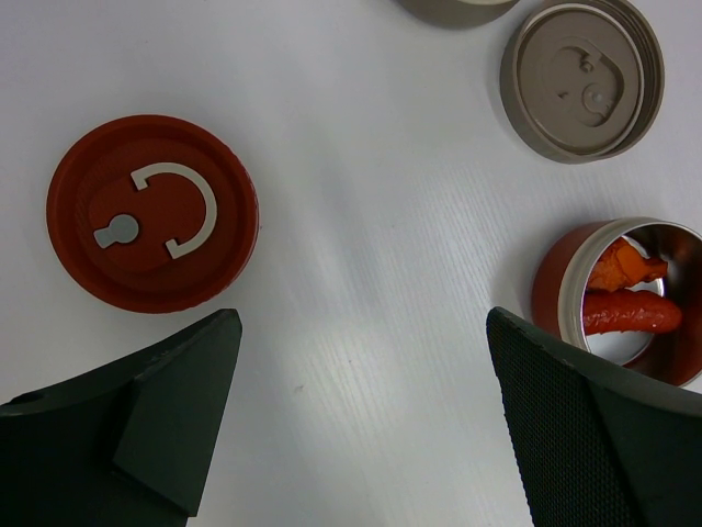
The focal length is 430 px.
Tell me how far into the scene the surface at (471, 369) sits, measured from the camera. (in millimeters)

Roughly 301 millimeters.

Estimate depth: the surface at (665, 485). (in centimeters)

Maybe 6.2 centimeters.

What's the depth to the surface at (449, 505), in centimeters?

Close to 30.1 centimeters.

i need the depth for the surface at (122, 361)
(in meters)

Depth: 0.098 meters.

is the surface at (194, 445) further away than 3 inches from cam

Yes.

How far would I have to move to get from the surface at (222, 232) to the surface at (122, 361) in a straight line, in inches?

About 6.6 inches.

